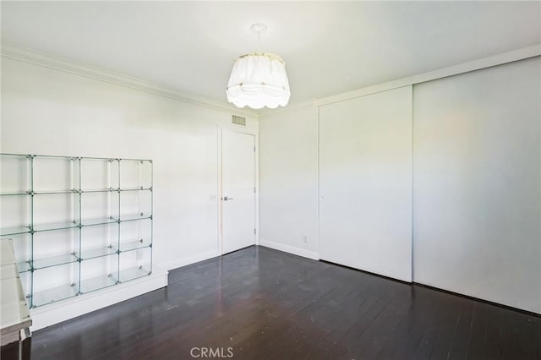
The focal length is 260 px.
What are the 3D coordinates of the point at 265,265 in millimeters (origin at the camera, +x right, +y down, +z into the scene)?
(-70, 1286, 3852)

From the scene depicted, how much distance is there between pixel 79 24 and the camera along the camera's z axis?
6.82 ft

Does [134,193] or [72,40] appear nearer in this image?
[72,40]

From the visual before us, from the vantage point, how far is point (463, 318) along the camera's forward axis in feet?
8.13

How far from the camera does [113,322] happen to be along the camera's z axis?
2.40 m

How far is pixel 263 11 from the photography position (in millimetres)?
1890

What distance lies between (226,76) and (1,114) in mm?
2199

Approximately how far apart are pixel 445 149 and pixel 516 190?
76cm

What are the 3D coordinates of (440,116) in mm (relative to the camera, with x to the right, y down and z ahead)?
(2012, -754, 3035)

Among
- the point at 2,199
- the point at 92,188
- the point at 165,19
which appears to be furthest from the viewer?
the point at 92,188

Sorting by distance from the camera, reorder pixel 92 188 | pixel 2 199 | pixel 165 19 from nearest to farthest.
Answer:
pixel 165 19 → pixel 2 199 → pixel 92 188

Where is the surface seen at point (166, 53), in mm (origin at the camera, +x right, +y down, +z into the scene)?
(-1033, -1261, 2564)

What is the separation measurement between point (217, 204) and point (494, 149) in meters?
3.68

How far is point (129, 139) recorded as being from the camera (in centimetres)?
323

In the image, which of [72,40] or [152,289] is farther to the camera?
[152,289]

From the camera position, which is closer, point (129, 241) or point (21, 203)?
point (21, 203)

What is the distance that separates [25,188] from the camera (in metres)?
2.49

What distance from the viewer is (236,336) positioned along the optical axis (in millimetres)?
2195

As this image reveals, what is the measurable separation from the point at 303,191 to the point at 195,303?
92.5 inches

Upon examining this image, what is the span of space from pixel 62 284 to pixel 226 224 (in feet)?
7.45

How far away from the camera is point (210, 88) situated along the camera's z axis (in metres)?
3.53

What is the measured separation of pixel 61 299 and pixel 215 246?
6.89ft

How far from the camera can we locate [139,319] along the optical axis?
8.01 ft
